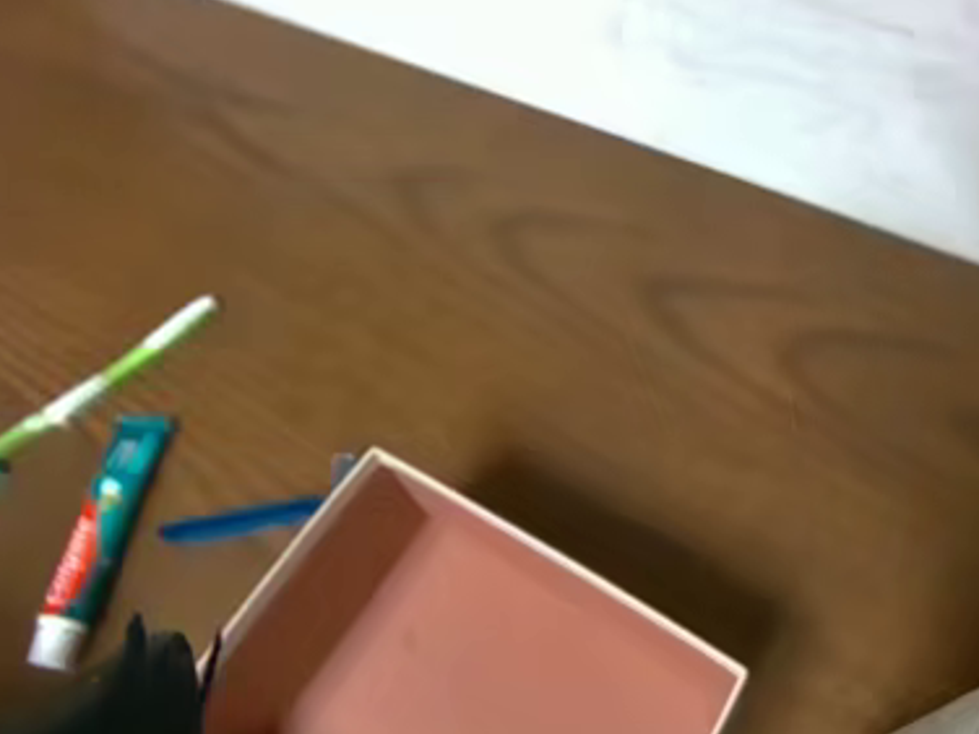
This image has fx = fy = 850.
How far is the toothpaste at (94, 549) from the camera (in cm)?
45.7
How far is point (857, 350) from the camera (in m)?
0.485
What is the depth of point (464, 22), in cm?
56.0
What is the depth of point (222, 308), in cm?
54.1
